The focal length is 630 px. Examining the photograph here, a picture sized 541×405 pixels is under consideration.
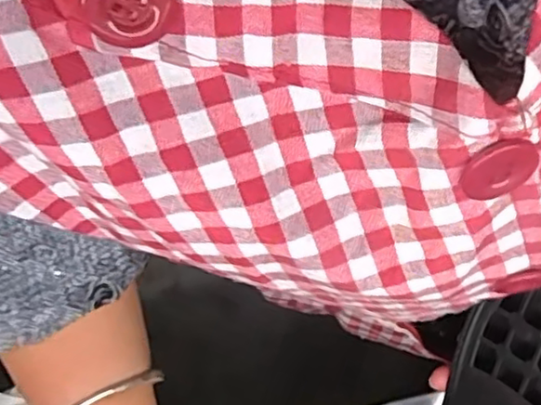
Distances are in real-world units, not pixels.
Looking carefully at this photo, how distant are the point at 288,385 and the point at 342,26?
1022mm

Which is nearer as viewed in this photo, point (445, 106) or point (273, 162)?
point (445, 106)

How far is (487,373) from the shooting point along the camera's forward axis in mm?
333

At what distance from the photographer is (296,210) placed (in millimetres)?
199

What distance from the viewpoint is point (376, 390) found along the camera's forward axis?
3.563 ft

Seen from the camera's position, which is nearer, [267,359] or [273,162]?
[273,162]

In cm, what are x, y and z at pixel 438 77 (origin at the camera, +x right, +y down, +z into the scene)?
(4.5, -3.3, 16.5)

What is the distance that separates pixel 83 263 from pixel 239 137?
0.155 metres

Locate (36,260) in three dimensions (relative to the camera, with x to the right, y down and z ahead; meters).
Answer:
(-0.105, 0.027, 0.303)

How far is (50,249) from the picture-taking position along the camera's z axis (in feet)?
0.997

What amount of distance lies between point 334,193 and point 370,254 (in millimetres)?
25

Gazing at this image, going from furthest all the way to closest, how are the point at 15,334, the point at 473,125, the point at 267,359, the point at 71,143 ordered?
the point at 267,359 > the point at 15,334 > the point at 71,143 > the point at 473,125

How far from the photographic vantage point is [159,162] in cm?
18.6

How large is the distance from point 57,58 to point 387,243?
0.369 feet

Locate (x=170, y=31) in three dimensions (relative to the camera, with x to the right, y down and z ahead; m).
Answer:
(-0.026, -0.046, 0.174)

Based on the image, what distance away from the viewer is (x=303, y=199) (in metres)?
0.200

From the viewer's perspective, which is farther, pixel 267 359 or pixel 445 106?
pixel 267 359

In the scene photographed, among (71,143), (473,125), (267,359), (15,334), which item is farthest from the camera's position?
(267,359)

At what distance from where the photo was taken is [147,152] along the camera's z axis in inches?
7.30

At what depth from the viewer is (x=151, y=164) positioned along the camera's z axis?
187mm

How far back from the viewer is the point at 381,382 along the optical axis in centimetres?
109.4

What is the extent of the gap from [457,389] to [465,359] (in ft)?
0.064
